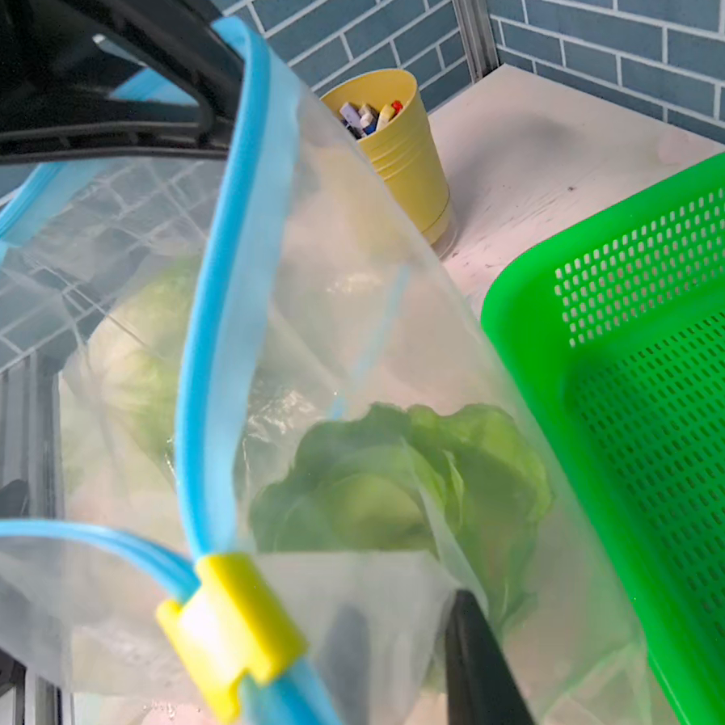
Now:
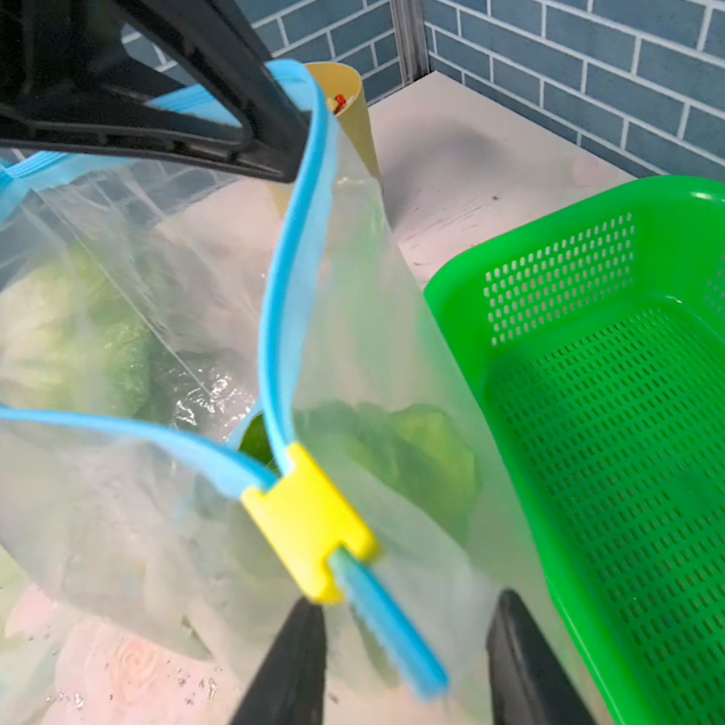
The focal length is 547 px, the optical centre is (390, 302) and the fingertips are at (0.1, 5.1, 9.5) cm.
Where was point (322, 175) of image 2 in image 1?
[265, 167]
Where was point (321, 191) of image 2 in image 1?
[264, 192]
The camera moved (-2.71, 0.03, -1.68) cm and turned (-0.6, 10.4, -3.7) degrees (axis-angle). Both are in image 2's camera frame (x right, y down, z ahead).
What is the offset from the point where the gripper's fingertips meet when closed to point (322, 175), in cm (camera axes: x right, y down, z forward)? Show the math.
In image 1: (265, 167)
Lens distortion: small
With the camera's turn undone = (265, 167) rotated by (0.6, -10.4, 3.7) degrees = (164, 141)
Shift in x = 164 − 322 = -158 px
Pixels from centre = 164 − 390 = -226 px
Depth = (focal length × move right − pixels from centre × move ahead) / shift = (547 × (-2.71) − (-226) × (-1.68)) / (-158) = (-1482.37 − 379.68) / (-158) = -1862.05 / (-158) = 11.8 cm
Right of the camera = (x − centre x) × depth / focal length = (322 − 390) × 11.8 / 547 = -1.5 cm
Down from the camera = (y − centre y) × depth / focal length = (175 − 302) × 11.8 / 547 = -2.7 cm
Offset = (right, down, depth) − fingertips = (-1.5, -2.7, 11.8) − (0.1, 5.1, 9.5) = (-1.6, -7.8, 2.3) cm
Would closing now pinch that exact spot? no
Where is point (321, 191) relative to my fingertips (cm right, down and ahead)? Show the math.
In image 1: (264, 192)
Lens distortion: small
With the camera's turn undone = (264, 192) rotated by (0.6, -10.4, 3.7) degrees = (162, 167)
Shift in x = 162 − 321 = -159 px
Pixels from centre = 162 − 390 = -228 px
Depth = (focal length × move right − pixels from centre × move ahead) / shift = (547 × (-2.71) − (-228) × (-1.68)) / (-159) = (-1482.37 − 383.04) / (-159) = -1865.41 / (-159) = 11.7 cm
Right of the camera ≈ -1.5 cm
Down from the camera ≈ -2.2 cm
Offset = (right, down, depth) − fingertips = (-1.5, -2.2, 11.7) − (0.1, 5.1, 9.5) = (-1.6, -7.3, 2.2) cm
Would closing now pinch that exact spot? no
